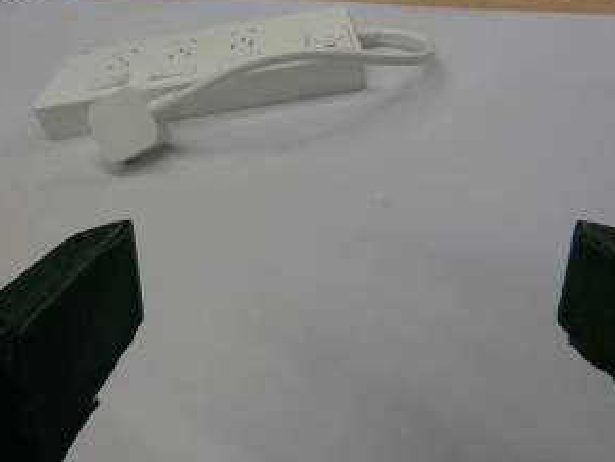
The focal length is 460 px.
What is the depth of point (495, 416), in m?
0.136
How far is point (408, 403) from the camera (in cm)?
14.2
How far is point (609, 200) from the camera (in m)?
0.193
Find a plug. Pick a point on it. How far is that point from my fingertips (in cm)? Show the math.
Where the fingertips would meet: pixel (343, 234), depth ≈ 11.2 cm
Plug: pixel (121, 130), depth ≈ 25.4 cm
Forward = object depth − fingertip depth = 25.4 − 11.2 = 14.2 cm
Right of the fingertips ≈ -11.1 cm
Down from the fingertips ≈ -4.9 cm
Total distance = √(forward² + right² + down²) = √(14.2² + (-11.1)² + (-4.9)²) = 18.7 cm
